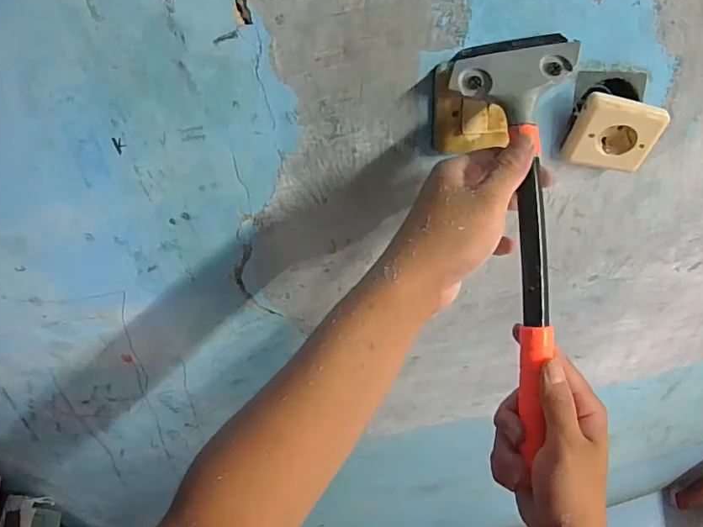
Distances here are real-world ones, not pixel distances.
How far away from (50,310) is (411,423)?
0.534m

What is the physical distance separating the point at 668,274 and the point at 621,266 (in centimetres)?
9.3

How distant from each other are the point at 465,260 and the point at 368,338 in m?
0.076

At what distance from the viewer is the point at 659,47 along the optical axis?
1.177 ft

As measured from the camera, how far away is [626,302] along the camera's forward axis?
0.611 metres

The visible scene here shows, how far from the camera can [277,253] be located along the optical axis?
0.471 metres

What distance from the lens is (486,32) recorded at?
345 millimetres

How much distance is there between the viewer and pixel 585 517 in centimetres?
28.8

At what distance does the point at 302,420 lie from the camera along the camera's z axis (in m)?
0.312

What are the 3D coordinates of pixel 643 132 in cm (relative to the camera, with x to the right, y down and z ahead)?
(24.8, -11.6, 37.9)

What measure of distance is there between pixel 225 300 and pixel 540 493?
0.344 m

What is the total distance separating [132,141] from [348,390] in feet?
0.810

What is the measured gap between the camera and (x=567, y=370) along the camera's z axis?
0.329 meters

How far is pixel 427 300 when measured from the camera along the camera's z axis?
321 millimetres

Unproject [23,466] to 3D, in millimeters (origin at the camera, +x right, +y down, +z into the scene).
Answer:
(-558, 336, 704)

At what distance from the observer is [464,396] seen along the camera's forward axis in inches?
28.01

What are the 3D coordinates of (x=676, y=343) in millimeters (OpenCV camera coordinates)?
(537, 113, 721)
